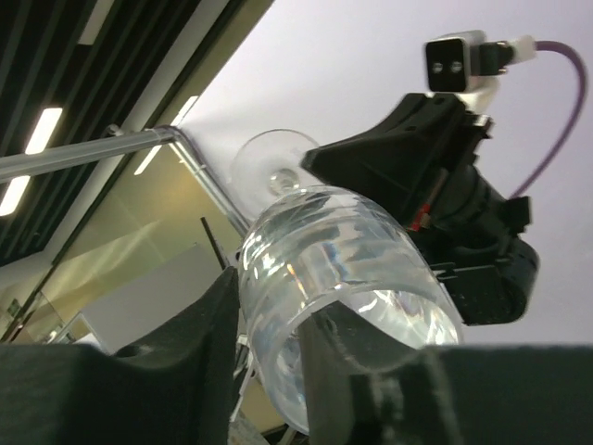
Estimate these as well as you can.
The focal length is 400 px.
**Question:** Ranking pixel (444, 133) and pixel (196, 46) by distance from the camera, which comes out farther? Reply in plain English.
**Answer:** In this photo, of pixel (444, 133) and pixel (196, 46), the more distant one is pixel (196, 46).

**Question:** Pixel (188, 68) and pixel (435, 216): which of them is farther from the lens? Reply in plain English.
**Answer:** Of pixel (188, 68) and pixel (435, 216), the camera is farther from pixel (188, 68).

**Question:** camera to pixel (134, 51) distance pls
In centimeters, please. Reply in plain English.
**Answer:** The camera sees pixel (134, 51) at a depth of 242.7 centimetres.

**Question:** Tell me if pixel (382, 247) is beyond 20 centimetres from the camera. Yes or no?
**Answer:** No.

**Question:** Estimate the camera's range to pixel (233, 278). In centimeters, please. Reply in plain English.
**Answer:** Along the camera's viewing axis, pixel (233, 278) is 12.6 centimetres out.

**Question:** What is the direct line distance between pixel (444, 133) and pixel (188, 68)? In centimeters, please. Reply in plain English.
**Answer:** Pixel (444, 133) and pixel (188, 68) sit about 272.9 centimetres from each other.

